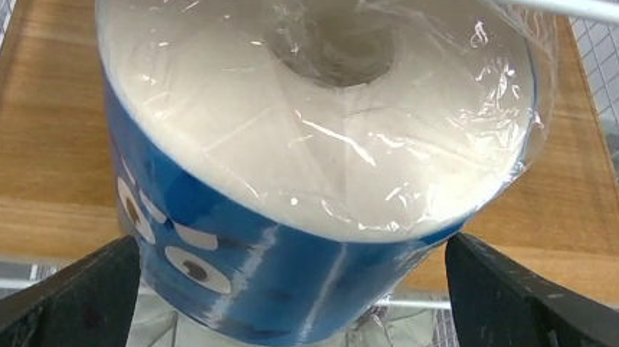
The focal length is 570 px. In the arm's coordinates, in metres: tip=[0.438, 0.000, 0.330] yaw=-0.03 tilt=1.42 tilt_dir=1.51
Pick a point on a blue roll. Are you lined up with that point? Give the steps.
Blue roll: at (320, 120)
Where the gripper would land if it went straight down: (292, 249)
Gap right in the picture ≈ -0.002 m
Gap up in the picture ≈ 0.013 m
Picture right, in the arm's axes = (cos(yaw), sin(yaw)) = (cos(-0.03), sin(-0.03)) = (1.000, -0.030)
Picture up, in the arm's axes = (-sin(yaw), cos(yaw)) = (0.030, 1.000)
Move = gap right * picture right + gap up * picture up = -0.002 * (1.000, -0.030) + 0.013 * (0.030, 1.000) = (-0.002, 0.013) m
Goal = tip + move = (0.438, 0.000) + (-0.002, 0.013) = (0.436, 0.013) m
Length of the move = sqrt((-0.002)^2 + 0.013^2) = 0.013 m
Lined up (within 0.02 m)? 0.013 < 0.02, so yes
